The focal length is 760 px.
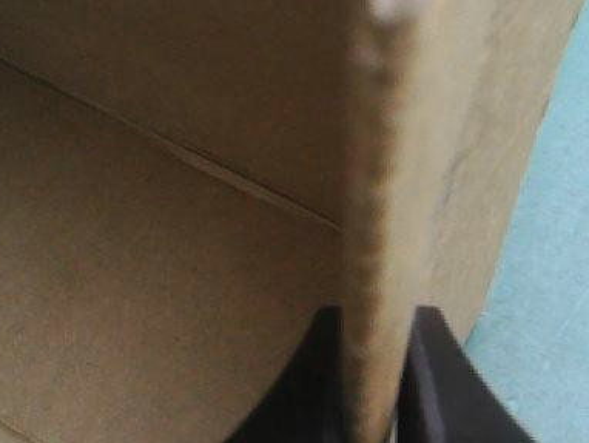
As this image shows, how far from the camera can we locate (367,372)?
0.10 meters

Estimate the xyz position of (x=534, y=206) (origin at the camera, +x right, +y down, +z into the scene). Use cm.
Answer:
(8.3, -0.5, 25.7)

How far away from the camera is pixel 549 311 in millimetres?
239

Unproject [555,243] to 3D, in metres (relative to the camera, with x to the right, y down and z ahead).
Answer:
(0.088, 0.007, 0.250)

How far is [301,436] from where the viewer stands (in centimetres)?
8.3

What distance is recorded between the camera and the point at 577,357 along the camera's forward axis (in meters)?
0.23

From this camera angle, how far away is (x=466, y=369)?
0.10 metres

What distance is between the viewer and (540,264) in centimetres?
24.7

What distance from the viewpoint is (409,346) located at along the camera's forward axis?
0.341ft

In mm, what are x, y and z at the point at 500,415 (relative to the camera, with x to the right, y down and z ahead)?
(23, 22, 87)

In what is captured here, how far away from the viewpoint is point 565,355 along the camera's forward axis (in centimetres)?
23.2

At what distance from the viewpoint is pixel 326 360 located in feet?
0.33
